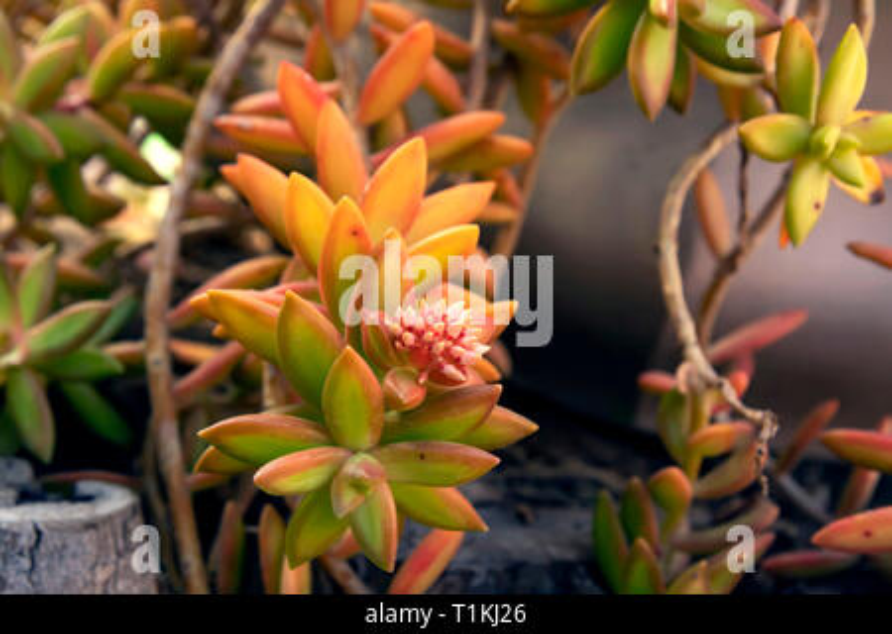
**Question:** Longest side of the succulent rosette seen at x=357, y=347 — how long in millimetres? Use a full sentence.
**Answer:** The physical length of the succulent rosette seen at x=357, y=347 comes to roughly 120 millimeters.

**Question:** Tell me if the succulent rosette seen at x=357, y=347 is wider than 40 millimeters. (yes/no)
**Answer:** yes

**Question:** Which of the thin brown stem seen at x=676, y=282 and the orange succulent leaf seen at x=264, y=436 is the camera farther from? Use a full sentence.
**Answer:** Between the thin brown stem seen at x=676, y=282 and the orange succulent leaf seen at x=264, y=436, the more distant from the lens is the thin brown stem.

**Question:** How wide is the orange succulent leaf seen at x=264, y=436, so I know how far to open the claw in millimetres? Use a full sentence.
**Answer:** The breadth of the orange succulent leaf seen at x=264, y=436 is about 11 millimeters.

